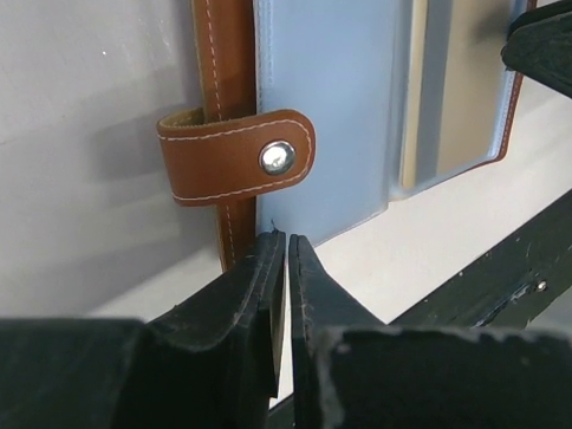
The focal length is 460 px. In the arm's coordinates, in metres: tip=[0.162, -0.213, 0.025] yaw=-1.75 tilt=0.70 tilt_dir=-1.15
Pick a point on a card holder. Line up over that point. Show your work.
Card holder: at (336, 21)
Spot straight below the gripper: (257, 213)
Offset right in the image: about 0.021 m
Offset up in the image: about 0.065 m
Image right, in the arm's axes = (cos(yaw), sin(yaw)) = (cos(-1.75), sin(-1.75)) = (-0.178, -0.984)
Image up, in the arm's axes = (-sin(yaw), cos(yaw)) = (0.984, -0.178)
Move = offset right * image right + offset up * image up = 0.021 * (-0.178, -0.984) + 0.065 * (0.984, -0.178) = (0.060, -0.032) m
New position = tip + move = (0.162, -0.213) + (0.060, -0.032) = (0.222, -0.245) m
Distance to move = sqrt(0.060^2 + (-0.032)^2) = 0.068 m
Lined up to begin with (within 0.02 m)? 0.068 >= 0.02, so no
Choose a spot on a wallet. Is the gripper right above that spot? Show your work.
Wallet: at (404, 143)
Spot straight below the gripper: (257, 213)
Offset right in the image: about 0.060 m
Offset up in the image: about 0.015 m
Image right, in the arm's axes = (cos(yaw), sin(yaw)) = (cos(-1.75), sin(-1.75)) = (-0.178, -0.984)
Image up, in the arm's axes = (-sin(yaw), cos(yaw)) = (0.984, -0.178)
Move = offset right * image right + offset up * image up = 0.060 * (-0.178, -0.984) + 0.015 * (0.984, -0.178) = (0.004, -0.062) m
New position = tip + move = (0.162, -0.213) + (0.004, -0.062) = (0.166, -0.275) m
Distance to move = sqrt(0.004^2 + (-0.062)^2) = 0.062 m
Lined up (within 0.02 m)? 0.062 >= 0.02, so no
